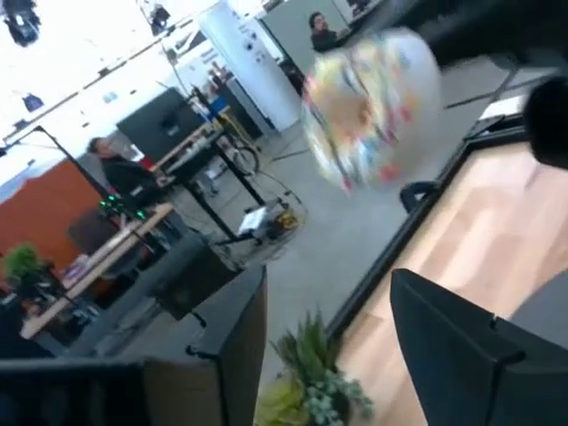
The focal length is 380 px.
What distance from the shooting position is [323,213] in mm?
3172

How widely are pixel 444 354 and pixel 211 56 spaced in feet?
16.38

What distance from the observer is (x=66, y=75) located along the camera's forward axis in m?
3.82

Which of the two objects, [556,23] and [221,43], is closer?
[556,23]

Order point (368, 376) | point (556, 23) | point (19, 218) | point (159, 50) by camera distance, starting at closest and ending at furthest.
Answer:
point (556, 23)
point (368, 376)
point (19, 218)
point (159, 50)

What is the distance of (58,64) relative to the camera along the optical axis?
377.7 cm

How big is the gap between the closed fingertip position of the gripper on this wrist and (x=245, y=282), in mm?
29

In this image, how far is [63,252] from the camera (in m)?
3.02

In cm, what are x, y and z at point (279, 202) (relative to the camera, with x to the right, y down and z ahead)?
(-3.3, -8.6, 331.8)

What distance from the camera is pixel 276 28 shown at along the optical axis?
4.61 m

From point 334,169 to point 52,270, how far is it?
3.08m

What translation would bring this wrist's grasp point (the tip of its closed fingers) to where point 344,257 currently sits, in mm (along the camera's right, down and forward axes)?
(378, 265, 2340)

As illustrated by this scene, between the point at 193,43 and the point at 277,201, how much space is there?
240.9 cm

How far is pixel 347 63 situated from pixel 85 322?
3.21 meters

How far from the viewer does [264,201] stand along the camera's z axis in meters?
3.59

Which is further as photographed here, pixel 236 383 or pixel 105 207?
pixel 105 207

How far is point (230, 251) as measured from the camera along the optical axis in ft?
11.12

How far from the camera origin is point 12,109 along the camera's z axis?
11.969ft

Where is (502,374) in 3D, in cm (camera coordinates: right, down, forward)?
(3.4, 2.5, 5.8)

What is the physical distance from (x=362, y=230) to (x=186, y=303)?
1.31 meters

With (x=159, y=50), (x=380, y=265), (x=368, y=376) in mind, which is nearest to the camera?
(x=368, y=376)

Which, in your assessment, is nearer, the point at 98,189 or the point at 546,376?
the point at 546,376

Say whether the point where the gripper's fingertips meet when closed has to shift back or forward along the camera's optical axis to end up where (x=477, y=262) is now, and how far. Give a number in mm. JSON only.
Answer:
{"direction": "forward", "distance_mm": 382}

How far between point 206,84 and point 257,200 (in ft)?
6.25

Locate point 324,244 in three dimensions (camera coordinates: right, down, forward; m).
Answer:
(0.296, 0.227, 2.760)

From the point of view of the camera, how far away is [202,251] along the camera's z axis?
2.73 metres

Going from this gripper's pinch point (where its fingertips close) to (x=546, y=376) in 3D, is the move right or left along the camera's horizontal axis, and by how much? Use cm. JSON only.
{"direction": "right", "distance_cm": 2.1}
